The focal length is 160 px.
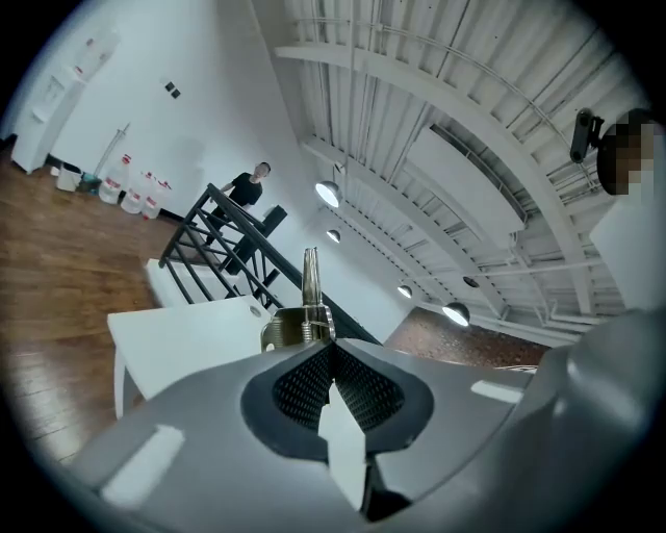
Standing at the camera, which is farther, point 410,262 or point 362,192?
point 410,262

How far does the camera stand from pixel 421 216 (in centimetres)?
253.3

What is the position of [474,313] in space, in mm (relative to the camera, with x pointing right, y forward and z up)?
(3525, 3044, -1237)

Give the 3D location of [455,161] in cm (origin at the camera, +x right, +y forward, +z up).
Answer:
(118.4, 112.8, 98.6)

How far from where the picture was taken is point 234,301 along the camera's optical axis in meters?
0.545

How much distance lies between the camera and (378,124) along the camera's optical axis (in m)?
1.705

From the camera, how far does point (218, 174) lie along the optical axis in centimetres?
204.1

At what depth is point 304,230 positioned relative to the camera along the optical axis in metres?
6.406

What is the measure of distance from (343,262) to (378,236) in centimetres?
207.2

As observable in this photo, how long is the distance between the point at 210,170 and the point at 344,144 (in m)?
2.357

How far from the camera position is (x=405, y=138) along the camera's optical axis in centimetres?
163.1

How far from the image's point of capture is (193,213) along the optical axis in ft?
3.345

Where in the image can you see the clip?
(306, 313)

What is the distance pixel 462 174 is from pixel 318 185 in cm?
196.5

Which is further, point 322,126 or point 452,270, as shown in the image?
point 452,270

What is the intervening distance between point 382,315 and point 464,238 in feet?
14.861

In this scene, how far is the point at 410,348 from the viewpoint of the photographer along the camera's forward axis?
437.9 centimetres

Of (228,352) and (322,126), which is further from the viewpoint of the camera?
(322,126)
